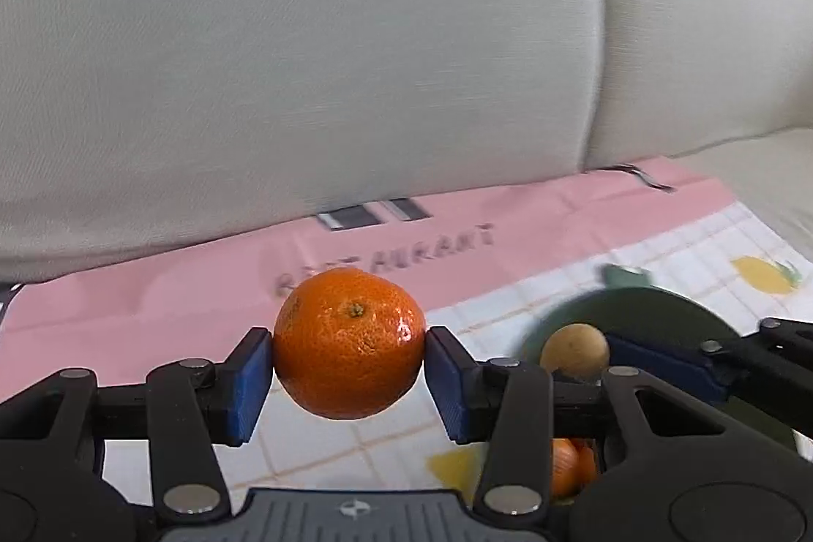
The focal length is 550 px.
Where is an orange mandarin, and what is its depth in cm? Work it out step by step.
Position in the image: (351, 341)
Edge pixels: (275, 321), (419, 369)
Size in pixels = √((419 − 275)² + (369 − 321)²) = 152 px
Real size ≈ 4.0 cm
Distance from the camera = focal length × real size ÷ size in pixels = 550 × 4.0 ÷ 152 = 14.5 cm
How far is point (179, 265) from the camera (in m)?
0.35
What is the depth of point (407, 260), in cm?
37.5
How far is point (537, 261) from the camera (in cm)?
38.5
